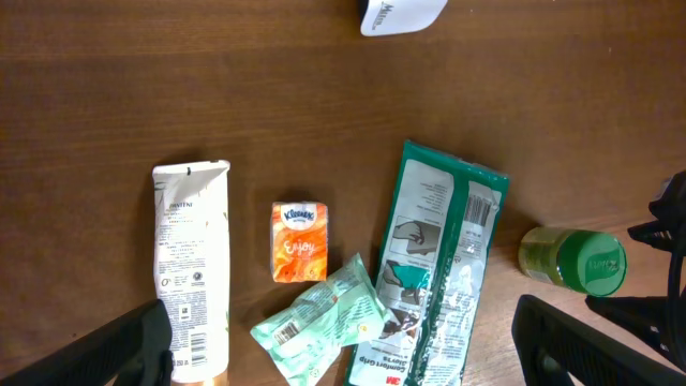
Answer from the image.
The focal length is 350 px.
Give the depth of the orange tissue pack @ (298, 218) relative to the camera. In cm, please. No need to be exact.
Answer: 33 cm
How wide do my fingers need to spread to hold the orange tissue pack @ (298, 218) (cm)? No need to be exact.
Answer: 5 cm
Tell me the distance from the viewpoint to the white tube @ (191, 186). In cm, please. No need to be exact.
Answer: 31 cm
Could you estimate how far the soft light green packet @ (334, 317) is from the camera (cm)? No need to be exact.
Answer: 33 cm
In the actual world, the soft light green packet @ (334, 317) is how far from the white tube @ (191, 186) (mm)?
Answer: 180 mm
